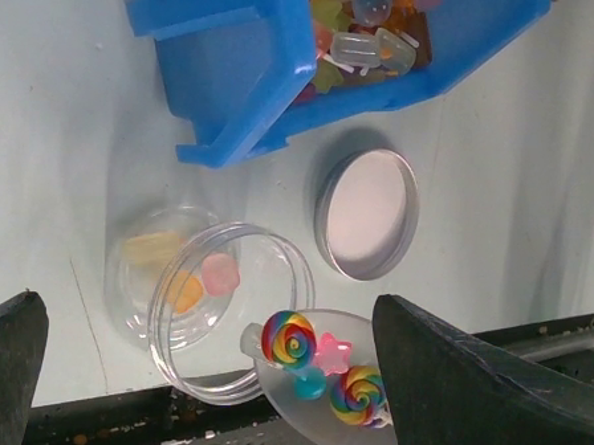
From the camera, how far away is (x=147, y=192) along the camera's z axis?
0.277 m

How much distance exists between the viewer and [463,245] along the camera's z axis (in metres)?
0.464

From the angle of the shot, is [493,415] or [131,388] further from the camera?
[131,388]

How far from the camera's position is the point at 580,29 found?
0.519 metres

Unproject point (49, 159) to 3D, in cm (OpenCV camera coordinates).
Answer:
(-11.1, -2.8, 24.3)

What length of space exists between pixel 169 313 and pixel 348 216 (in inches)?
5.93

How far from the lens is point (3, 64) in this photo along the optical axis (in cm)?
22.4

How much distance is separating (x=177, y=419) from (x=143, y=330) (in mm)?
67

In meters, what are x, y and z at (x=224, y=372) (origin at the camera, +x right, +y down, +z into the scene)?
(-0.043, 0.088, 0.328)

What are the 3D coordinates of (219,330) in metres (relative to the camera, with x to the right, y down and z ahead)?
(-0.045, 0.062, 0.320)

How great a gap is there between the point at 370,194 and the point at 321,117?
4.57 inches

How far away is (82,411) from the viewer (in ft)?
0.940

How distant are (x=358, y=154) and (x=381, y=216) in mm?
52

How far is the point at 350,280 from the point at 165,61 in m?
0.190

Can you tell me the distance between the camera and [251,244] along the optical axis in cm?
32.6

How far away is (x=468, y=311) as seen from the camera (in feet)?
1.589

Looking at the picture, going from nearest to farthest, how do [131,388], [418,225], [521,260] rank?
1. [131,388]
2. [418,225]
3. [521,260]

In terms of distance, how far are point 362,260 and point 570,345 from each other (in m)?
0.337

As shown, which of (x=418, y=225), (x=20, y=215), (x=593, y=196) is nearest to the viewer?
(x=20, y=215)

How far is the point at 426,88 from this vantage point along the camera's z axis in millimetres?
314

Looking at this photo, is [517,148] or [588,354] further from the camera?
[588,354]

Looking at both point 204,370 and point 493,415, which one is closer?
point 493,415

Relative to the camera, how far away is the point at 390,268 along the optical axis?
15.50 inches
